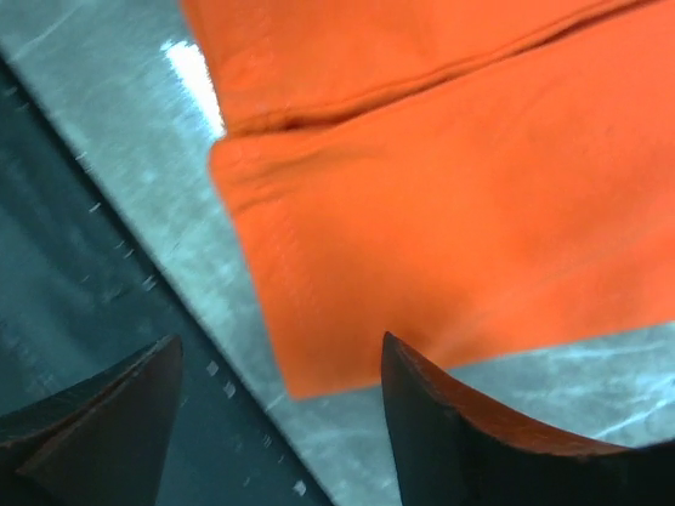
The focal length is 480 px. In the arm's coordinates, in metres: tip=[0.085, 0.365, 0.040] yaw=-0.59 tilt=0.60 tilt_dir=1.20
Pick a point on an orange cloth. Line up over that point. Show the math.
Orange cloth: at (444, 172)
Spot straight below the gripper: (289, 326)
Gap right in the picture ≈ 0.049 m
Gap up in the picture ≈ 0.052 m
Picture right, in the arm's axes = (cos(yaw), sin(yaw)) = (cos(-0.59), sin(-0.59)) = (0.831, -0.556)
Picture up, in the arm's axes = (-sin(yaw), cos(yaw)) = (0.556, 0.831)
Move = gap right * picture right + gap up * picture up = 0.049 * (0.831, -0.556) + 0.052 * (0.556, 0.831) = (0.070, 0.016) m
Target = tip + move = (0.085, 0.365) + (0.070, 0.016) = (0.155, 0.381) m
Distance to move = sqrt(0.070^2 + 0.016^2) = 0.072 m
Already lined up (within 0.02 m)? 0.072 >= 0.02, so no
